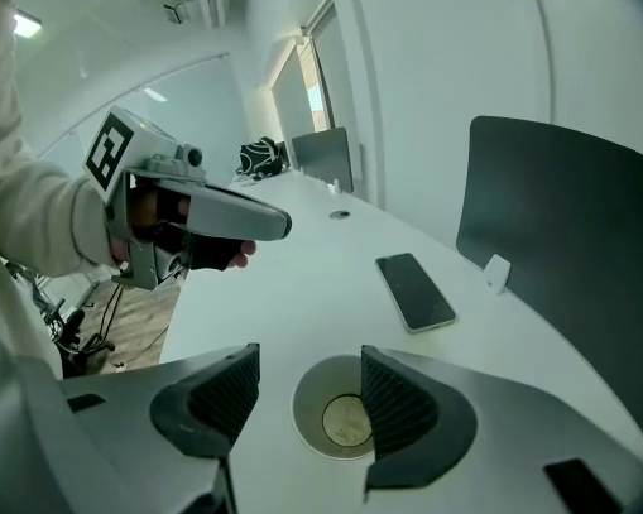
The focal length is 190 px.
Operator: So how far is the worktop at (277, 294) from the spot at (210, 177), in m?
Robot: My estimate is 2.633 meters.
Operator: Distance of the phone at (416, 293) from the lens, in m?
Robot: Its depth is about 0.289 meters.
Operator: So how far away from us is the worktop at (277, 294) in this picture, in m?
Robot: The camera is 0.342 meters from the worktop at (277, 294).
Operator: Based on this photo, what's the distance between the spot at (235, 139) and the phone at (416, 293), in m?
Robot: It comes to 2.758 meters.
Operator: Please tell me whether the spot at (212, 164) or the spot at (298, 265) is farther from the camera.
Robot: The spot at (212, 164), it's more distant.
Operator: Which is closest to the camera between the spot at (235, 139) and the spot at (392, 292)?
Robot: That would be the spot at (392, 292).
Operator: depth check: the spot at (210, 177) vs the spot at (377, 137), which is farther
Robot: Probably the spot at (210, 177).
